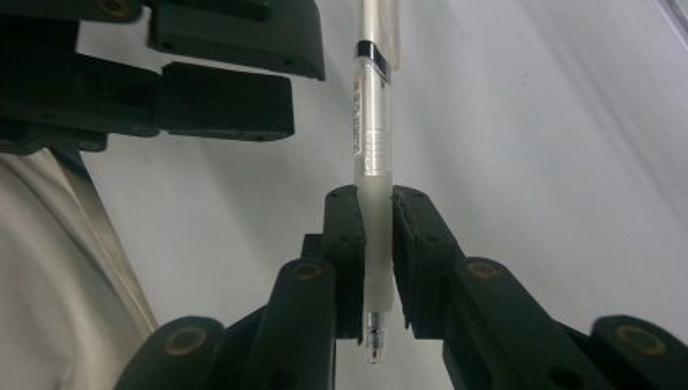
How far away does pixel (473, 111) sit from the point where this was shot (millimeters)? 156mm
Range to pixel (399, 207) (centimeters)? 9.1cm
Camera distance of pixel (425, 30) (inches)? 6.3in
